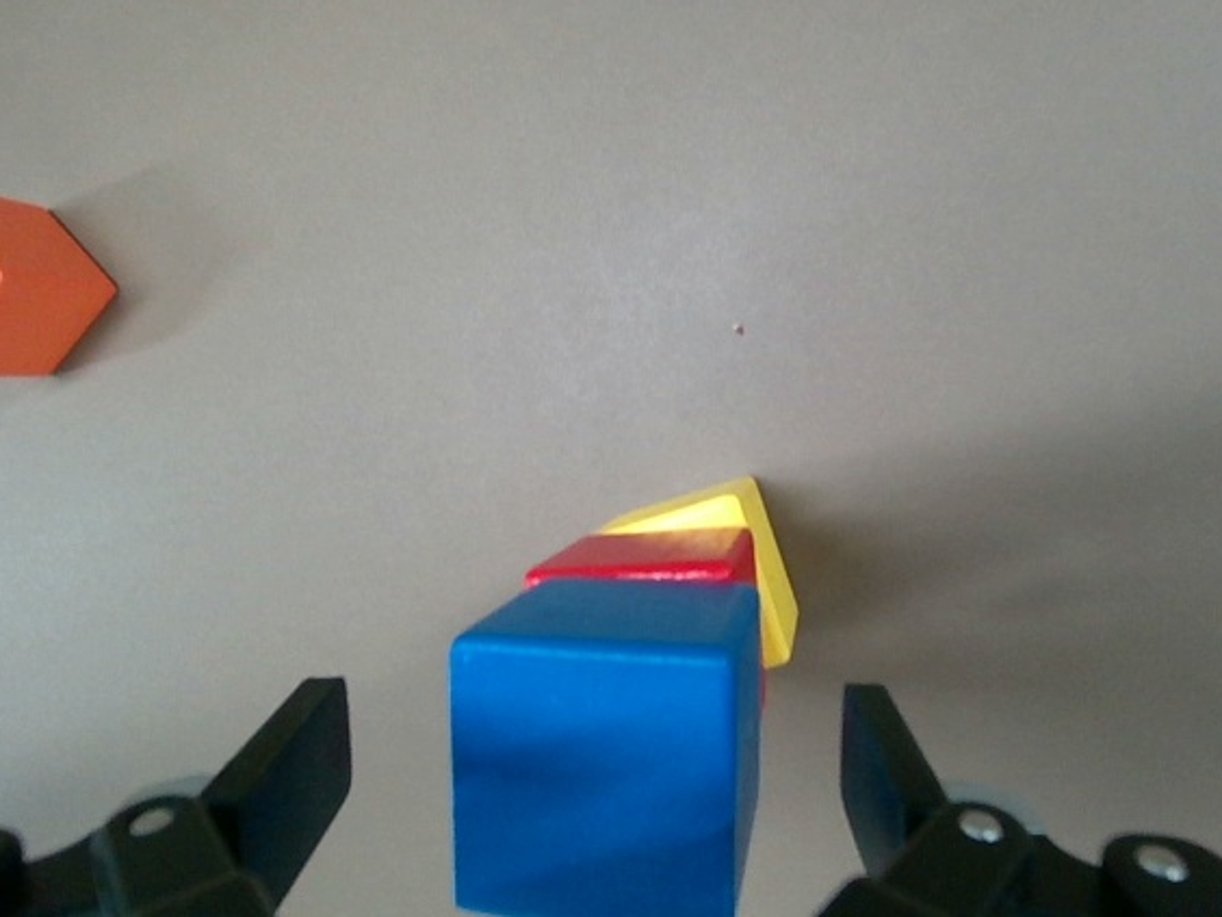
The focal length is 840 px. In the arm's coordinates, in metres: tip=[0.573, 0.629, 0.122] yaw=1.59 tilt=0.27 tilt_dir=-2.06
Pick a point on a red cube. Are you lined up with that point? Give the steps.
Red cube: pixel (642, 562)
Spot straight below the gripper: (604, 705)
Offset right in the picture ≈ 0.000 m
Offset up in the picture ≈ 0.022 m
Picture right, in the arm's axes = (cos(yaw), sin(yaw)) = (cos(1.59), sin(1.59)) = (-0.019, 1.000)
Picture up, in the arm's axes = (-sin(yaw), cos(yaw)) = (-1.000, -0.019)
Move = offset right · picture right + offset up · picture up = 0.000 · (-0.019, 1.000) + 0.022 · (-1.000, -0.019) = (-0.022, 0.000) m
Goal = tip + move = (0.573, 0.629) + (-0.022, 0.000) = (0.551, 0.629) m
Length of the move = √((-0.022)² + 0.000²) = 0.022 m
Lined up (within 0.02 m)? 0.022 ≥ 0.02, so no
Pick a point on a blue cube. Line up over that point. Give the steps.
Blue cube: pixel (605, 766)
Spot straight below the gripper: (604, 705)
Offset right in the picture ≈ 0.007 m
Offset up in the picture ≈ -0.002 m
Picture right, in the arm's axes = (cos(yaw), sin(yaw)) = (cos(1.59), sin(1.59)) = (-0.019, 1.000)
Picture up, in the arm's axes = (-sin(yaw), cos(yaw)) = (-1.000, -0.019)
Move = offset right · picture right + offset up · picture up = 0.007 · (-0.019, 1.000) + (-0.002) · (-1.000, -0.019) = (0.002, 0.007) m
Goal = tip + move = (0.573, 0.629) + (0.002, 0.007) = (0.575, 0.636) m
Length of the move = √(0.002² + 0.007²) = 0.007 m
Lined up to begin with (within 0.02 m)? 0.007 < 0.02, so yes
